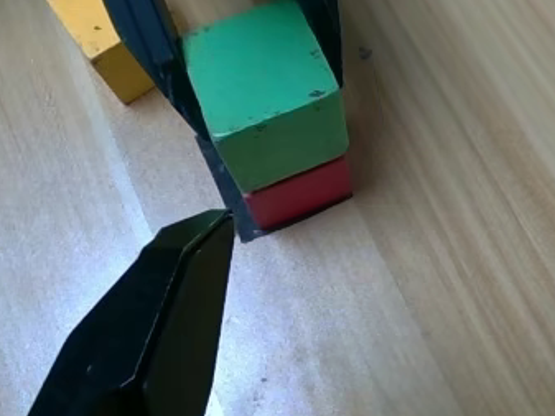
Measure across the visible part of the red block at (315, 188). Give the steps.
Physical size ≈ 4.0 cm
Opposite edges: (252, 216), (350, 174)
Size in the image = sqrt((350 - 252)^2 + (216 - 174)^2) = 107 px
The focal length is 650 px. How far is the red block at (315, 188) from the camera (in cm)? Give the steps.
Distance from the camera = focal length * physical size / size in the image = 650 * 4.0 / 107 = 24.3 cm
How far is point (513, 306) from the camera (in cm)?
25.5
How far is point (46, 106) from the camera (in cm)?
28.3
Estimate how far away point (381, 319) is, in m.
0.253
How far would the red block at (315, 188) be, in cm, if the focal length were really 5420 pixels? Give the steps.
Distance from the camera = focal length * physical size / size in the image = 5420 * 4.0 / 107 = 202.6 cm
